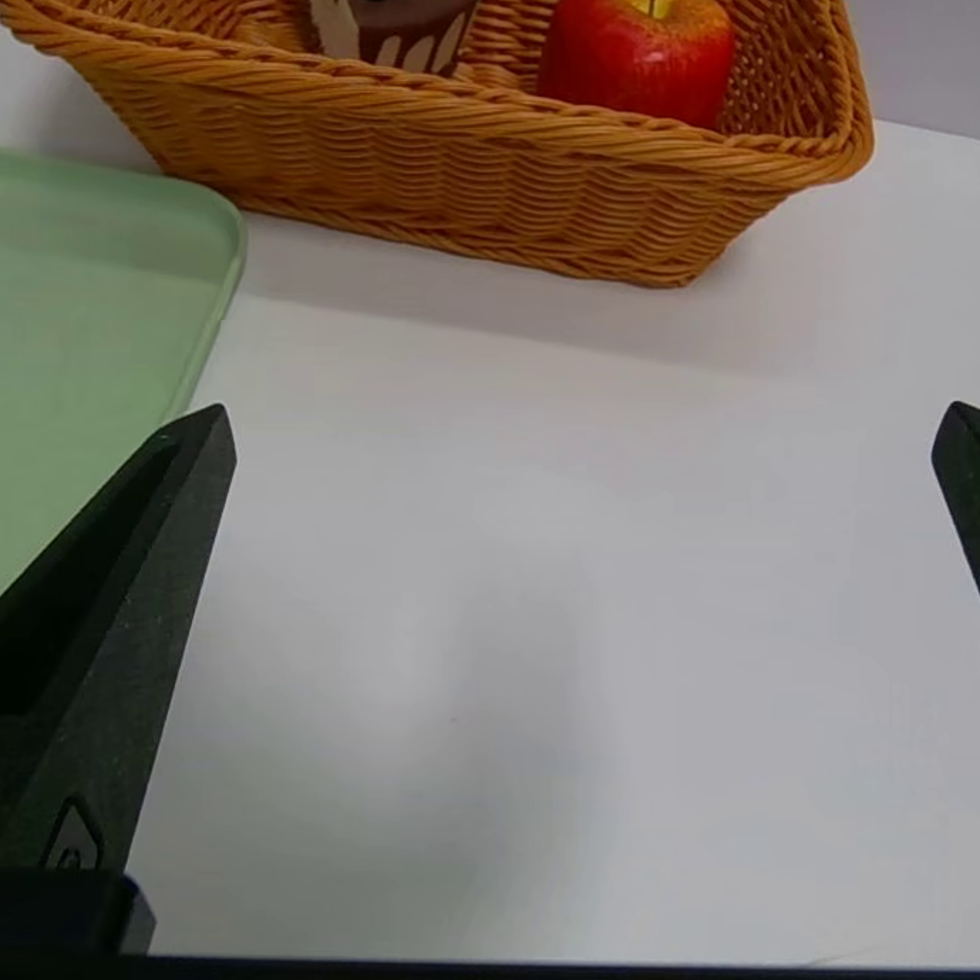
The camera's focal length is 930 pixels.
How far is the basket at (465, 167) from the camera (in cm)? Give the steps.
Real span ≈ 26.3 cm
Edge pixels: (123, 120), (871, 120)
Apparent span = 871 − 123 = 748 px
Distance = focal length × real span / apparent span = 930 × 26.3 / 748 = 32.7 cm
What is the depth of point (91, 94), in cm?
40.6
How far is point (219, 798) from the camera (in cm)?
23.5
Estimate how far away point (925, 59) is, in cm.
46.7
